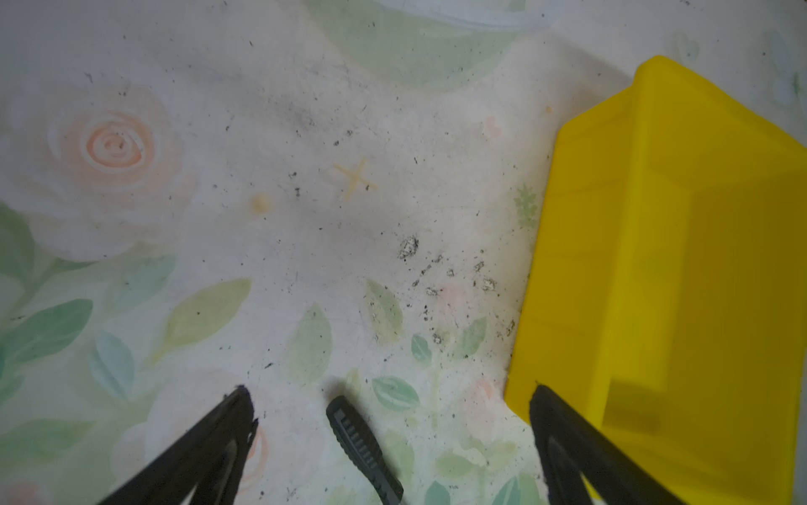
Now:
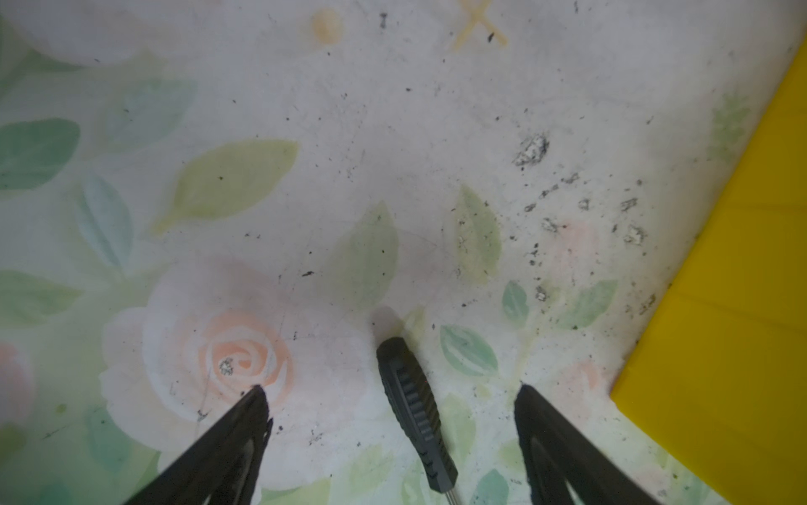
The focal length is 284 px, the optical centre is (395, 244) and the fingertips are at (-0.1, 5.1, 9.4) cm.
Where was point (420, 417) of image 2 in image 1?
[364, 451]
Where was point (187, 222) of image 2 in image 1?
[175, 349]
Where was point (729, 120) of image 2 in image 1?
[525, 203]
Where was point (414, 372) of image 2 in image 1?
[354, 418]
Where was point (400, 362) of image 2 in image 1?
[342, 412]
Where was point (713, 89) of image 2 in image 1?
[510, 187]
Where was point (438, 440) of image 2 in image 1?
[381, 466]
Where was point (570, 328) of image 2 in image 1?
[463, 357]
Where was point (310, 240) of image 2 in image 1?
[267, 341]
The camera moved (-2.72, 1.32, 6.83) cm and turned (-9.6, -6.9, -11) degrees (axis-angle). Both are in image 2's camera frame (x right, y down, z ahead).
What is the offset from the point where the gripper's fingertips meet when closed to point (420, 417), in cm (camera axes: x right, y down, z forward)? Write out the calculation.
In image 1: (364, 451)
Lens distortion: small
With the camera's turn undone = (364, 451) rotated by (9.6, 6.9, 11) degrees = (369, 378)
Disparity in x = 369 − 420 = -51 px
Pixels from centre = 369 − 395 = -26 px
Depth = (focal length × move right − pixels from centre × move ahead) ÷ disparity = (284 × (-2.72) − (-26) × 6.83) ÷ (-51) = (-772.48 − (-177.58)) ÷ (-51) = -594.9 ÷ (-51) = 11.7 cm
Right of the camera ≈ 1.0 cm
Down from the camera ≈ 6.7 cm
From the fingertips = (right, down, depth) − fingertips = (1.0, 6.7, 11.7) − (-0.1, 5.1, 9.4) = (1.1, 1.6, 2.3) cm
Is that point where the fingertips would close? no
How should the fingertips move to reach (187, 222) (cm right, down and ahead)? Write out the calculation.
In image 1: (175, 349)
Lens distortion: small
With the camera's turn undone = (175, 349) rotated by (9.6, 6.9, 11) degrees = (222, 256)
Disparity in x = 222 − 187 = 35 px
Pixels from centre = 222 − 395 = -173 px
Depth = (focal length × move right − pixels from centre × move ahead) ÷ disparity = (284 × (-2.72) − (-173) × 6.83) ÷ 35 = (-772.48 − (-1181.59)) ÷ 35 = 409.11 ÷ 35 = 11.7 cm
Right of the camera = (x − centre x) × depth ÷ focal length = (187 − 395) × 11.7 ÷ 284 = -8.6 cm
Down from the camera = (y − centre y) × depth ÷ focal length = (222 − 244) × 11.7 ÷ 284 = -0.9 cm
From the fingertips = (right, down, depth) − fingertips = (-8.6, -0.9, 11.7) − (-0.1, 5.1, 9.4) = (-8.5, -6.0, 2.3) cm
Is that point where the fingertips would close? no
